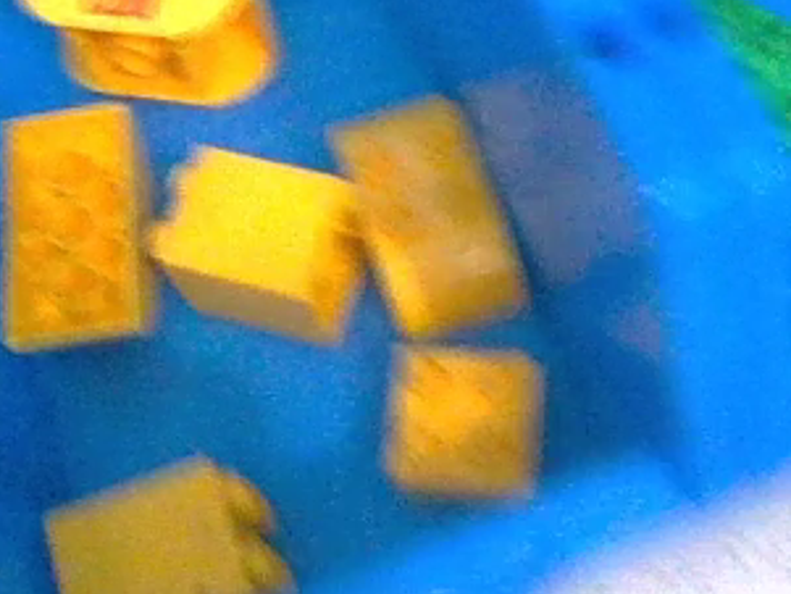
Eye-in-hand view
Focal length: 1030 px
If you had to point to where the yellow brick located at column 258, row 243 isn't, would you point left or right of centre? right
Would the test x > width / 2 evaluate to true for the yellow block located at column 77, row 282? no
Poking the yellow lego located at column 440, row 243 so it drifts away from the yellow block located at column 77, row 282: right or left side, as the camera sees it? left
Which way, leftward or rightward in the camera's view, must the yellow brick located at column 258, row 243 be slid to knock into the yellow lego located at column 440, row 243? rightward
